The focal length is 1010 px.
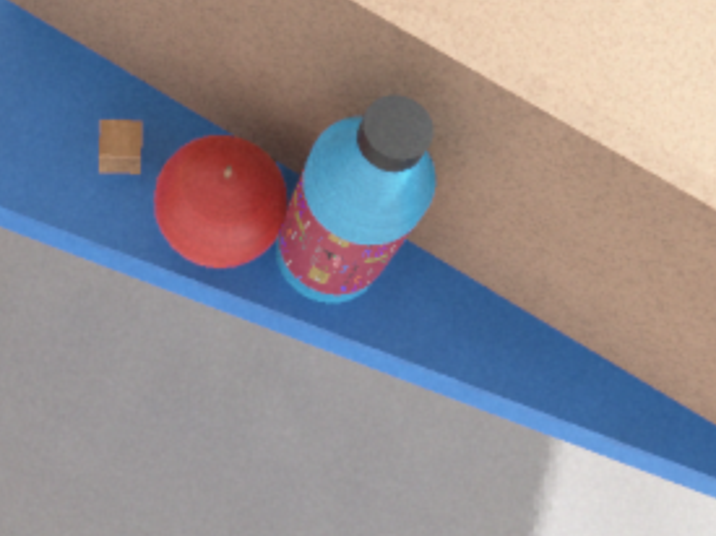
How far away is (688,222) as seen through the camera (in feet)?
1.43

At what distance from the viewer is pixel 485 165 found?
47.1 centimetres

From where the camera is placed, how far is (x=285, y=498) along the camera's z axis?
4.740ft

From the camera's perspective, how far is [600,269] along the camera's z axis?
0.50m

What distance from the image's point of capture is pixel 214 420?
1457 mm

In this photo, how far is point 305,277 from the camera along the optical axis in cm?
52.5

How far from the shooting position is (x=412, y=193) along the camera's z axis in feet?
1.46

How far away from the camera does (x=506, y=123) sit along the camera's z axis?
436 mm

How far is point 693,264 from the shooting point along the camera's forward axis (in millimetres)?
458
